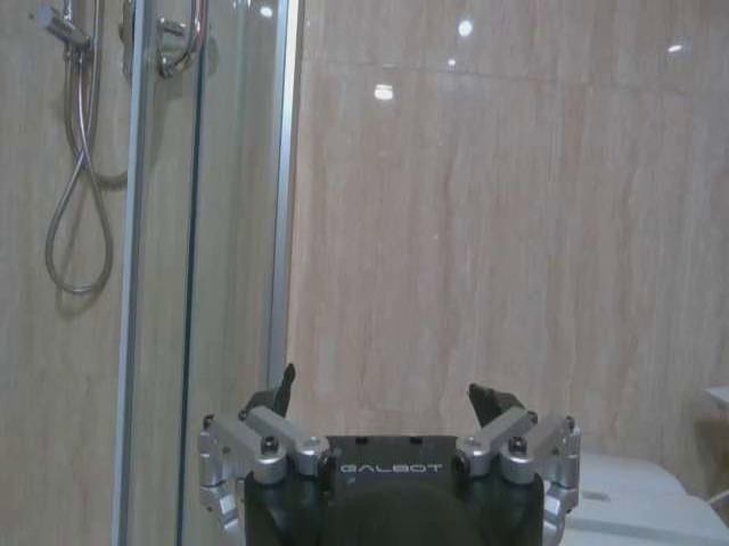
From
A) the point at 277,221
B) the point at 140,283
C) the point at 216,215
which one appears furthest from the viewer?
the point at 277,221

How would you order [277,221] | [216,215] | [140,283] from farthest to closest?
[277,221]
[216,215]
[140,283]

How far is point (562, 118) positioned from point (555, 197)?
13.5 centimetres

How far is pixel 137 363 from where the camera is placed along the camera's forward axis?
387 millimetres

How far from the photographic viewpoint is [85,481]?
85.2 centimetres

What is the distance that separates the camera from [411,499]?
0.111 metres

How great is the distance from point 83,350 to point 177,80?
66.7cm

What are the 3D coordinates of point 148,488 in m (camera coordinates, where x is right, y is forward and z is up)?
(-0.252, 0.422, -0.180)

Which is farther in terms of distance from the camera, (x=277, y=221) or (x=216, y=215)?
(x=277, y=221)

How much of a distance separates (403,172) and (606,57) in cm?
50.0

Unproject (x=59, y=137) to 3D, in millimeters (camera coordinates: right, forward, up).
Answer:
(-720, 859, 251)

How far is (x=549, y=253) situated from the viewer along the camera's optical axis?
2.737ft

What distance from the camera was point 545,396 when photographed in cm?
84.2

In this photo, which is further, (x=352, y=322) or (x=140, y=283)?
(x=352, y=322)

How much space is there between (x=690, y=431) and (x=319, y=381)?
842 millimetres

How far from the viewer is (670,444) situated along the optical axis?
0.830 meters

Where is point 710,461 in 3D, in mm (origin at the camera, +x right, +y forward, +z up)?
(770, 825, -306)

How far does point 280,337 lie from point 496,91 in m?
0.637

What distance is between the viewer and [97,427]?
856 millimetres

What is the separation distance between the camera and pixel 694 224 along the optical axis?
819 mm

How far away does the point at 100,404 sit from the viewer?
85.7cm

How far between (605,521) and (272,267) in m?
0.666

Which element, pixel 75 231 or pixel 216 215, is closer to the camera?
pixel 216 215
